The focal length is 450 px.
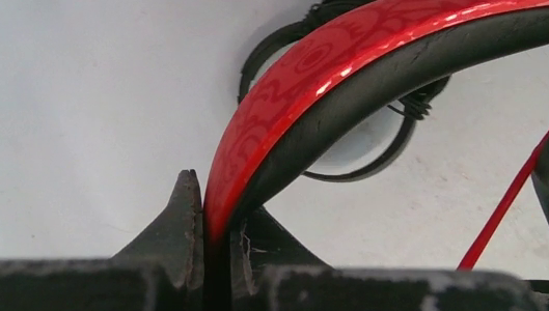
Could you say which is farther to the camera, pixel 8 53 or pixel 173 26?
pixel 8 53

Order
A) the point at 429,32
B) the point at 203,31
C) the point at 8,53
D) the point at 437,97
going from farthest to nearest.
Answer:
the point at 8,53 → the point at 203,31 → the point at 437,97 → the point at 429,32

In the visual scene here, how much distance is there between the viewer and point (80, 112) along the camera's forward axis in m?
0.460

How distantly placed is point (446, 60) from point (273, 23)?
35.1 cm

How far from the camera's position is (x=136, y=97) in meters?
0.449

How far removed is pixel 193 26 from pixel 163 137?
0.383 feet

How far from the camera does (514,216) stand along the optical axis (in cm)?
39.6

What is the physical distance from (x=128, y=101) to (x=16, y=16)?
17.8cm

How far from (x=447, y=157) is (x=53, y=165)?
39.5 centimetres

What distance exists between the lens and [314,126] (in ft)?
0.315

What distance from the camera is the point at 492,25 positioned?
0.093 meters

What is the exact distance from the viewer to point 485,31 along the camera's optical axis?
0.093 m

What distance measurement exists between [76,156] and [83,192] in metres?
0.040

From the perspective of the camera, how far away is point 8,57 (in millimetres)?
475

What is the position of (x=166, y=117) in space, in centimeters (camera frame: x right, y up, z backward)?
(-11.1, 3.9, -44.5)

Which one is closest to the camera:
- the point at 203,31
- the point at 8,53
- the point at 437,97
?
the point at 437,97

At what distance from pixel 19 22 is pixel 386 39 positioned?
0.513m

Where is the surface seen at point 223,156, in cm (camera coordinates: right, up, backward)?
(-1.2, 0.0, -10.4)

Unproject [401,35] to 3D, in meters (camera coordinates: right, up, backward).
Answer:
(0.024, 0.024, -0.089)

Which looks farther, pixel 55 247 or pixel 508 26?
pixel 55 247

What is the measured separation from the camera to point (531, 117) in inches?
15.49

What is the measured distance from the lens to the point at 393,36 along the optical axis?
0.089m
